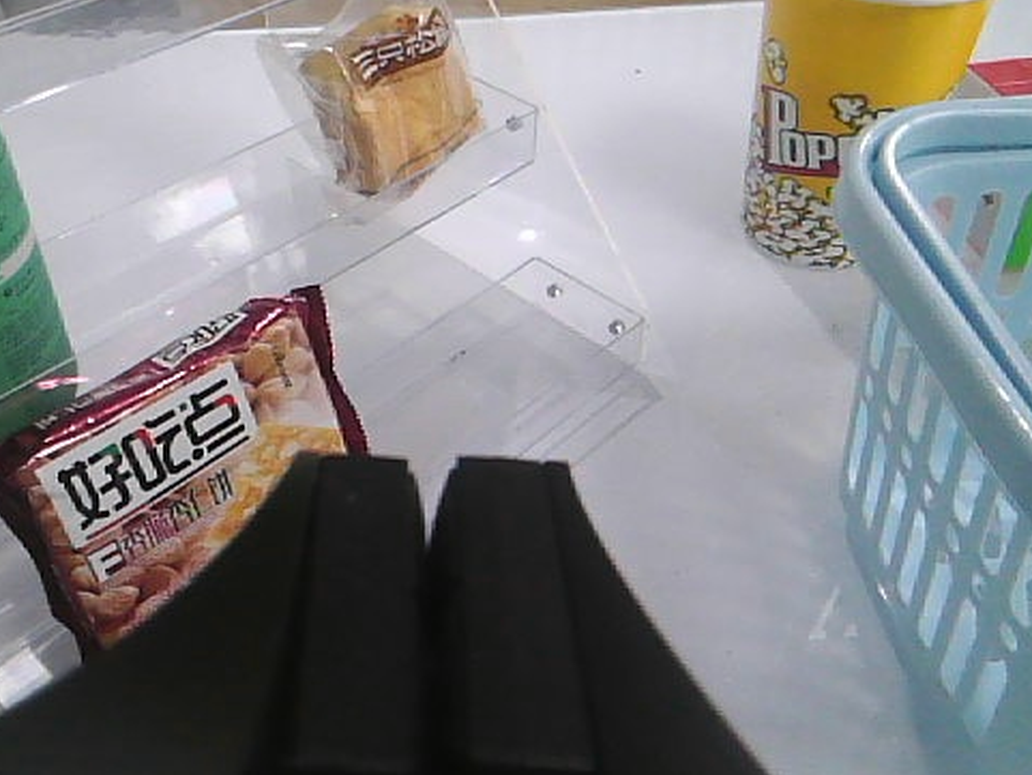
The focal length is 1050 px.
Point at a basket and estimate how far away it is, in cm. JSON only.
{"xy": [977, 207], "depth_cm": 41.9}
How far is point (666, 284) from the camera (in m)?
0.62
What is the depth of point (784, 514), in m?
0.49
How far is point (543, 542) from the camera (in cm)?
9.7
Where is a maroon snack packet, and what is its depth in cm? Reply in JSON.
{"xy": [127, 486], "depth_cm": 37.7}
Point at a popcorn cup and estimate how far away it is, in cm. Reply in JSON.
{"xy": [876, 63], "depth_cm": 52.8}
